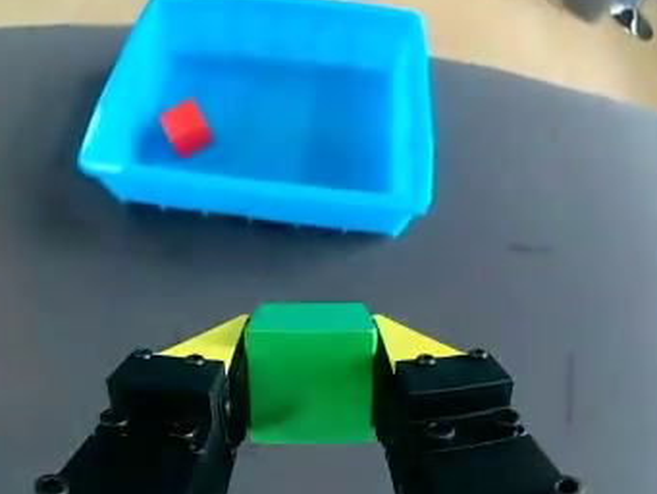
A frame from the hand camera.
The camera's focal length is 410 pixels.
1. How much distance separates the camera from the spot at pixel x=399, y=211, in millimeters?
Roughly 237 mm from the viewpoint.
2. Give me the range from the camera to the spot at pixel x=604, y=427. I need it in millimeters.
About 264 mm from the camera.
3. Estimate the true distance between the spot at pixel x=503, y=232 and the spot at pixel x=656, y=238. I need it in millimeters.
I get 189 mm.
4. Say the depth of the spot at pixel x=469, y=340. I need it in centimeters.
Looks like 28.3 cm.
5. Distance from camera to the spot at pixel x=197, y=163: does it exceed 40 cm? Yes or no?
no
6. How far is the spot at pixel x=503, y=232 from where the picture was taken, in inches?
Somewhere near 12.1 in.
